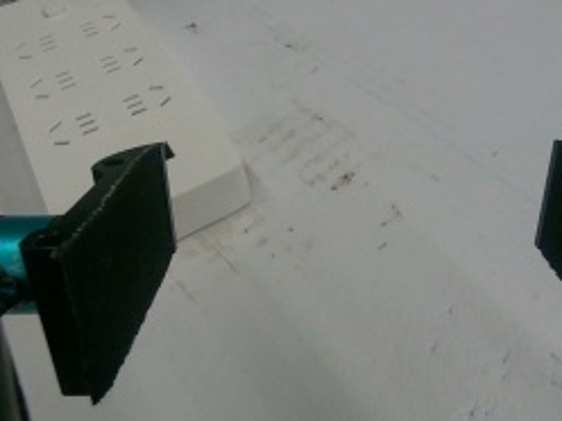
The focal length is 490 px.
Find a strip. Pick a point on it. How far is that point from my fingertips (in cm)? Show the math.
Where the fingertips would meet: at (355, 227), depth ≈ 11.2 cm
Strip: at (103, 87), depth ≈ 26.3 cm
Forward = object depth - fingertip depth = 26.3 - 11.2 = 15.1 cm
Right of the fingertips ≈ -12.3 cm
Down from the fingertips ≈ -6.6 cm
Straight-line distance = sqrt(forward^2 + right^2 + down^2) = sqrt(15.1^2 + (-12.3)^2 + (-6.6)^2) = 20.6 cm
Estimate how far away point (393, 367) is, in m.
0.20
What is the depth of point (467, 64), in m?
0.32
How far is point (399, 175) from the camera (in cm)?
25.9
